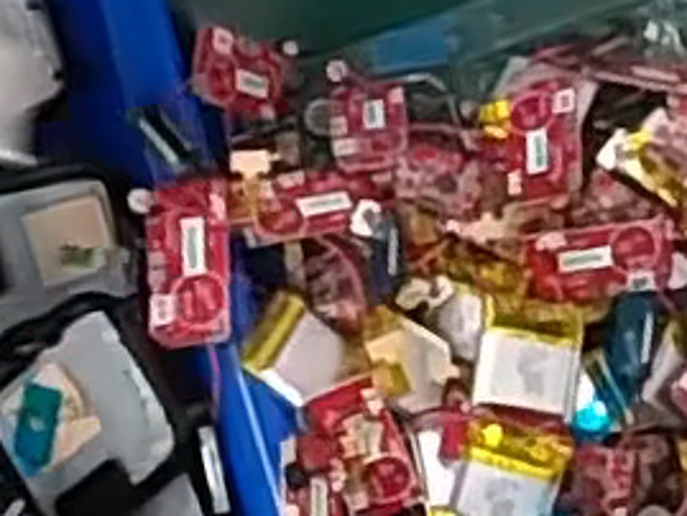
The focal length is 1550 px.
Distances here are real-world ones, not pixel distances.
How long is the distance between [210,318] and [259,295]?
0.011m

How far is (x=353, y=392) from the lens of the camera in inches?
10.58

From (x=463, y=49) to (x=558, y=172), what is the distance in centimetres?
4.5

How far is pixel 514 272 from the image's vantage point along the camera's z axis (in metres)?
0.288

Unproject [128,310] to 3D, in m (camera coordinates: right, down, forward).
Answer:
(-0.037, 0.009, 0.279)

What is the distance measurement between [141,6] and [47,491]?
95mm

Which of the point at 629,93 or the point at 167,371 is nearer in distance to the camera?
the point at 167,371

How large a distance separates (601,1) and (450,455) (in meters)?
0.103

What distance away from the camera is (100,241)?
31.0 cm

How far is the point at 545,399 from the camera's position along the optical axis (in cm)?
28.1

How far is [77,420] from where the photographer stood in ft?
0.945

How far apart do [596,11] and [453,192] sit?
2.22 inches

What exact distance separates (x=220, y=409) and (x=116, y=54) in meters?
0.083

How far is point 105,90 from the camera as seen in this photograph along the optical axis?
1.036ft

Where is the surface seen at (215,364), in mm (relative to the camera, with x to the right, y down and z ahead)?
(-22, 18, 273)

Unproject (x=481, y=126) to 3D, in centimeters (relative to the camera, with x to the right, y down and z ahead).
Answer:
(2.7, -2.5, 30.3)

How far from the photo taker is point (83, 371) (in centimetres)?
28.8

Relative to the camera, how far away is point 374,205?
0.288 m

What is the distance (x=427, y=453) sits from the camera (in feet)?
0.924
